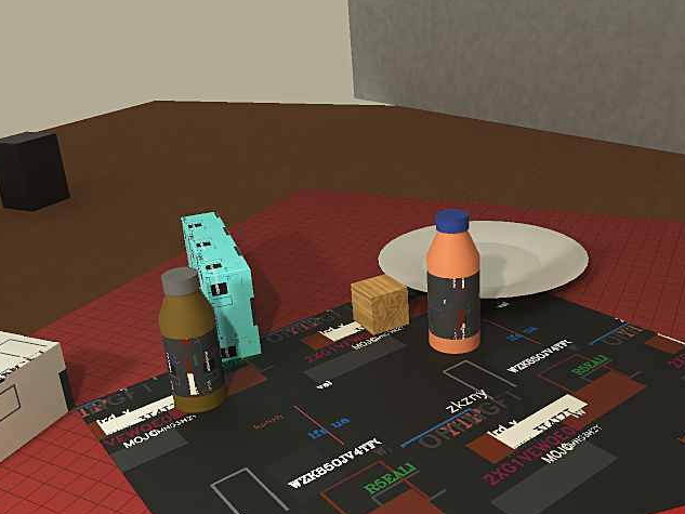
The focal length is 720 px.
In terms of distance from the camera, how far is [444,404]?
600 mm

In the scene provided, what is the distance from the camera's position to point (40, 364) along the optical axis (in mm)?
600

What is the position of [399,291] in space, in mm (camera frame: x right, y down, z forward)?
(58, 35, 720)

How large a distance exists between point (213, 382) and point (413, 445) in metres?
0.180

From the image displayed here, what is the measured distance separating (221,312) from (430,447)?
0.787 ft

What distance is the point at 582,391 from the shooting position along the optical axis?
603 millimetres

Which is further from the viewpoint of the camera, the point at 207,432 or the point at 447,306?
the point at 447,306

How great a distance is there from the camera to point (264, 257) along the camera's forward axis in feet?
3.123

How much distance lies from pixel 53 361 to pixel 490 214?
0.649 meters

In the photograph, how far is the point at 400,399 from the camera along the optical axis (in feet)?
2.003

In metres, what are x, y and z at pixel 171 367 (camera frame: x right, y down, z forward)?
(-0.144, 0.093, 0.605)

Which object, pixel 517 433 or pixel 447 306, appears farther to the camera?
pixel 447 306

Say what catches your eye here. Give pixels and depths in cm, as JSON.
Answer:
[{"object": "plate", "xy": [502, 258], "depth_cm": 87.3}, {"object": "bottle", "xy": [190, 343], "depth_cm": 59.1}]

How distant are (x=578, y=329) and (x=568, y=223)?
0.317 metres

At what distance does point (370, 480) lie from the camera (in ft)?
1.695

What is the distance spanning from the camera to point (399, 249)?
0.903m

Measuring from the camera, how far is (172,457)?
56.0cm

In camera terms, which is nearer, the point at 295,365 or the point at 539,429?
the point at 539,429
